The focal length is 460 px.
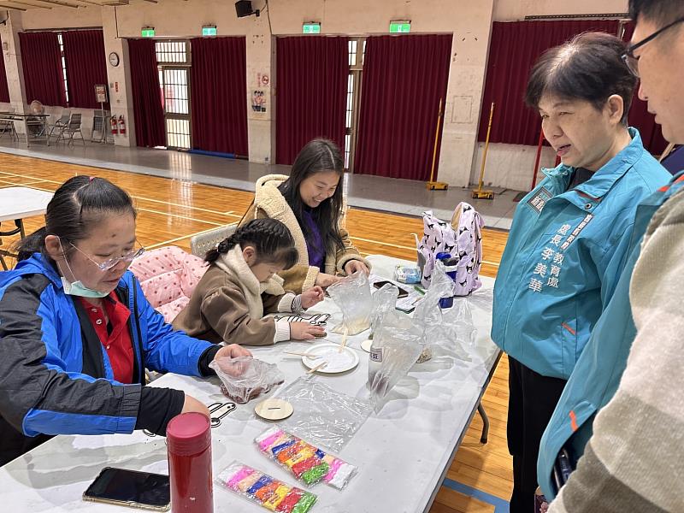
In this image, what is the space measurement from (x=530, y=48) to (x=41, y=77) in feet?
40.8

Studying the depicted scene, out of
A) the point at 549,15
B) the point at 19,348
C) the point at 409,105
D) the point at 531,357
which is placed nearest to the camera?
the point at 19,348

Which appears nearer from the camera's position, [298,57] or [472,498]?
[472,498]

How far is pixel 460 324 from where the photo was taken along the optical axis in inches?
64.3

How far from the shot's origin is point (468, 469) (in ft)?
6.47

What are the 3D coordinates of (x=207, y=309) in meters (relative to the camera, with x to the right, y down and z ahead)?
(-0.46, 0.18, 1.56)

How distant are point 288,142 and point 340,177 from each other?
773cm

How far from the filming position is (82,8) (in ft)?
37.4

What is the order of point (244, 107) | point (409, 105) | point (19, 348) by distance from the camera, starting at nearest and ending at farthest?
point (19, 348), point (409, 105), point (244, 107)

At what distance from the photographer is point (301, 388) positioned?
4.25ft

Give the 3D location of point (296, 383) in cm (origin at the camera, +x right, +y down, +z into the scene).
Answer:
(-13, 36, 132)

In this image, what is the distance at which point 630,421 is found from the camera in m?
0.40

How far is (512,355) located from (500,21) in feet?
24.9

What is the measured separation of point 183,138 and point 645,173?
11688 mm

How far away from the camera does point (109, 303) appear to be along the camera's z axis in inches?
52.1

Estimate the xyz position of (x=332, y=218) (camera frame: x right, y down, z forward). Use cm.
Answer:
(-5, -20, 239)

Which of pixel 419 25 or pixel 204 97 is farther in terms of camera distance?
pixel 204 97

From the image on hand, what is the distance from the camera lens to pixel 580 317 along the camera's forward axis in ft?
3.72

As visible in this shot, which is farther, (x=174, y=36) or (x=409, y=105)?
(x=174, y=36)

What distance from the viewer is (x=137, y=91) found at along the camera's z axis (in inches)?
447

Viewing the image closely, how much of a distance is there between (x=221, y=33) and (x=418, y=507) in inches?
413

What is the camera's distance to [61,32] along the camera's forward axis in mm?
11922

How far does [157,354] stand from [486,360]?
105cm
